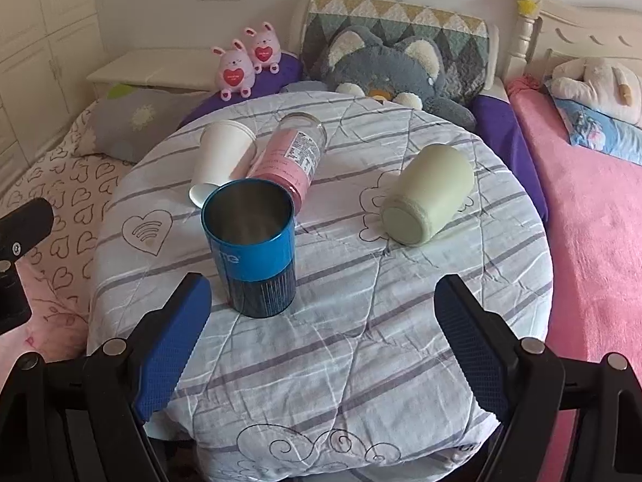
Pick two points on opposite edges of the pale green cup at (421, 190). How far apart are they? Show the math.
True size ≈ 7.0 cm
Edge pixels: (401, 173), (452, 217)
Apparent size = √((452 − 401)² + (217 − 173)²) = 67 px
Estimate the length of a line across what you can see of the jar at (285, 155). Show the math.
True size ≈ 6.1 cm
Edge pixels: (266, 146), (315, 170)
Apparent size = √((315 − 266)² + (170 − 146)²) = 55 px
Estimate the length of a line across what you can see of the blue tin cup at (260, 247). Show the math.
True size ≈ 5.8 cm
Edge pixels: (211, 249), (293, 247)
Apparent size = √((293 − 211)² + (249 − 247)²) = 82 px
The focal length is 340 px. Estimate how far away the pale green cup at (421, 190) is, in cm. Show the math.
Distance from the camera = focal length × true size ÷ apparent size = 340 × 7.0 ÷ 67 = 35.5 cm
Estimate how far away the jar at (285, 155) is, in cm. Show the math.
Distance from the camera = focal length × true size ÷ apparent size = 340 × 6.1 ÷ 55 = 37.7 cm
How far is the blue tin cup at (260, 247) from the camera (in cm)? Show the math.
Distance from the camera = focal length × true size ÷ apparent size = 340 × 5.8 ÷ 82 = 24.0 cm
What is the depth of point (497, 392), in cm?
6.3
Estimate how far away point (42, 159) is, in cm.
112.1
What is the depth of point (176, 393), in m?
0.22
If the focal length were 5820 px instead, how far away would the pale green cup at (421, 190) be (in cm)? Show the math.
Distance from the camera = focal length × true size ÷ apparent size = 5820 × 7.0 ÷ 67 = 608.1 cm
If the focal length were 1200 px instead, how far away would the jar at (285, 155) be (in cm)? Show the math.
Distance from the camera = focal length × true size ÷ apparent size = 1200 × 6.1 ÷ 55 = 133.1 cm
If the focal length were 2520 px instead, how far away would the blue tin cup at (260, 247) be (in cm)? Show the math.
Distance from the camera = focal length × true size ÷ apparent size = 2520 × 5.8 ÷ 82 = 178.2 cm
